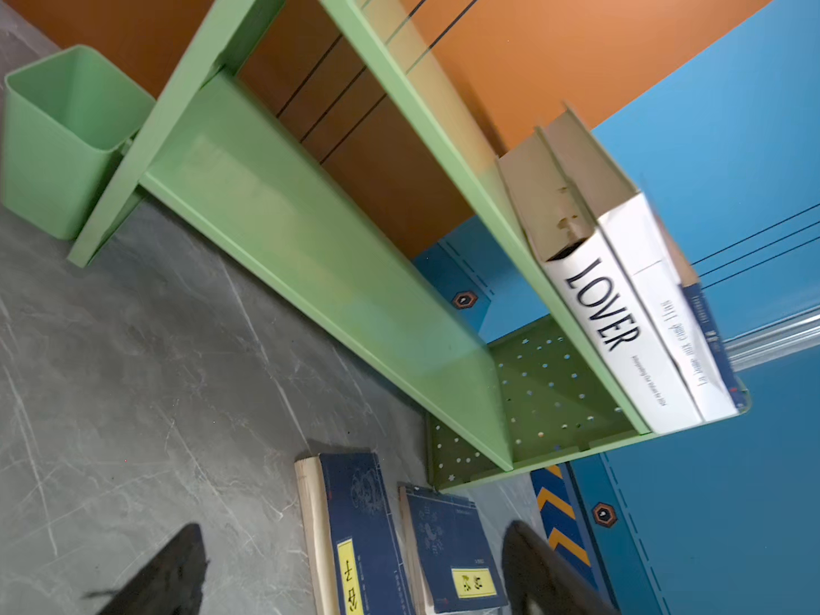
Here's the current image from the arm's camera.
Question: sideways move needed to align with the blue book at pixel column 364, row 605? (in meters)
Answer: 0.010 meters to the right.

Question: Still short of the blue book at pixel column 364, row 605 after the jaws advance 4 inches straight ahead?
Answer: Yes.

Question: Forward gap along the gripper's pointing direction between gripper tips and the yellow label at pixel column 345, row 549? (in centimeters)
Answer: 17.3 centimeters.

